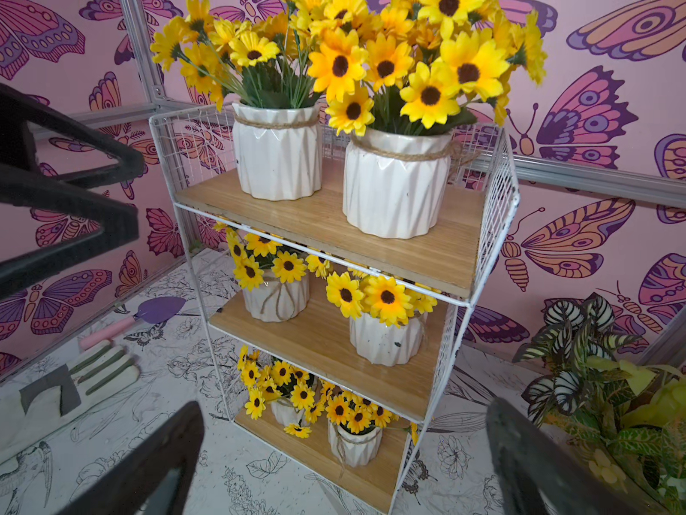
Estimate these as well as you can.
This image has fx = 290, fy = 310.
Q: In which lateral direction, left or right, does the striped-leaf plant at <573, 339> sit relative to the gripper?
A: Right
Q: Please estimate how far the striped-leaf plant at <573, 339> lies ahead of the gripper tips along its pointing axis. Use inches.
A: 9.0 in
